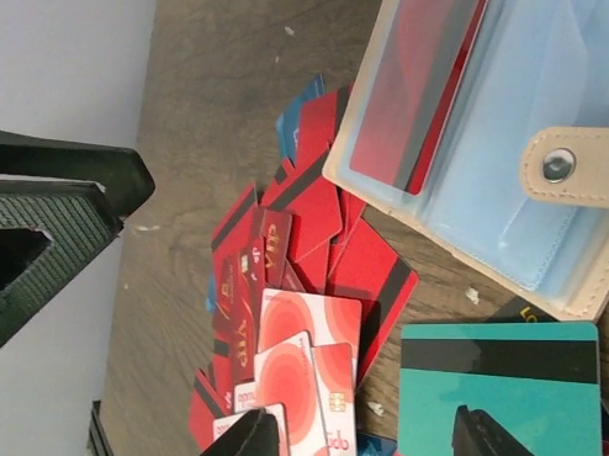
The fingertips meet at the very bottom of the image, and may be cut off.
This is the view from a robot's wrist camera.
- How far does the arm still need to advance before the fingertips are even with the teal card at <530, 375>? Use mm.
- 56mm.
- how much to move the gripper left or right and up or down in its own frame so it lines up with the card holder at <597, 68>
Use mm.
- Right 68mm, up 64mm.
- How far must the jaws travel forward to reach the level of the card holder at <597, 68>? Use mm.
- 81mm.
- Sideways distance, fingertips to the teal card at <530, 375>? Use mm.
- Right 54mm.
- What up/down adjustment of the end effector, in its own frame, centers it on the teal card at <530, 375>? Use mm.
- Down 28mm.
